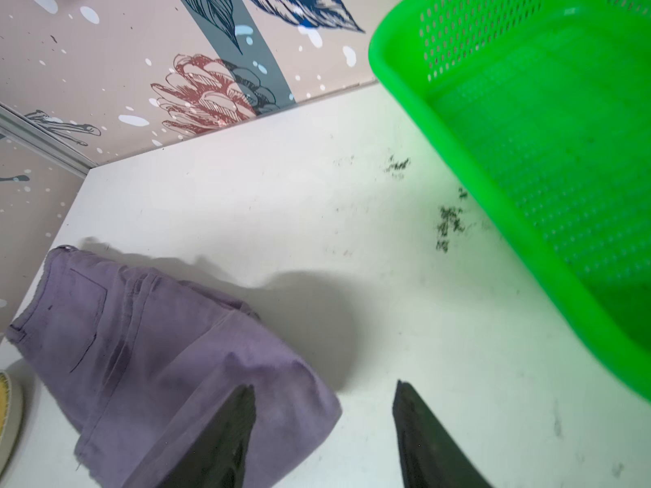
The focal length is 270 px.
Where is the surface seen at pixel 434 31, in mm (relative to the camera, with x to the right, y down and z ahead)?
(116, -212, 291)

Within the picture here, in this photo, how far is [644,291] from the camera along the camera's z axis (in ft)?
0.641

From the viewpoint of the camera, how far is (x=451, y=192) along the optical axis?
285 millimetres

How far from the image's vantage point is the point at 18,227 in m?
0.616

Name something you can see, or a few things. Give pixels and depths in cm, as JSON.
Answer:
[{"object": "green basket", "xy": [399, 84], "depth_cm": 23.6}]

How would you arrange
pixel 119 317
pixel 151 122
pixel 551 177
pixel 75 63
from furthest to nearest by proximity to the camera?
pixel 151 122 > pixel 75 63 > pixel 119 317 > pixel 551 177

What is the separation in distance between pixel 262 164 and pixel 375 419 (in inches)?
13.66

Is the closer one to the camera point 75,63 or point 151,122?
point 75,63

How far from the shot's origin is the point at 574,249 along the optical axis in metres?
0.222

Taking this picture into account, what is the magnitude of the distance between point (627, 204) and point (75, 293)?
0.703m

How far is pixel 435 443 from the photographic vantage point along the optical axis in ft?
0.222

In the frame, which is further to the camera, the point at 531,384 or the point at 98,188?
the point at 98,188

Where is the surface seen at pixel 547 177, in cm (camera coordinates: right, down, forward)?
(20.1, -5.6, 24.9)

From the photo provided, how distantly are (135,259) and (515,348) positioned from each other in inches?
21.09

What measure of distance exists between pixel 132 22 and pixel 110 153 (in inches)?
15.13

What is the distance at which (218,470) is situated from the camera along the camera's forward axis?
6.6cm

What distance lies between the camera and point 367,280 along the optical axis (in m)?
0.286

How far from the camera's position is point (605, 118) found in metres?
0.247
